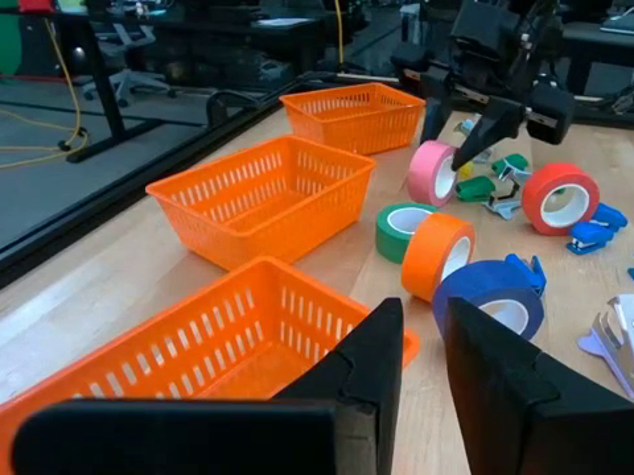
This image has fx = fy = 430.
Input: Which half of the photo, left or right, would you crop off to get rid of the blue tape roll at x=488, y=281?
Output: right
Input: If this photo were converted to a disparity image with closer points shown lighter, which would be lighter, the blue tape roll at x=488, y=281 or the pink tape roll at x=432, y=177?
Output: the blue tape roll
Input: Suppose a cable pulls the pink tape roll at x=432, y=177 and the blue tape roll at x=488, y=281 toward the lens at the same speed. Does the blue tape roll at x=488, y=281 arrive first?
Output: yes
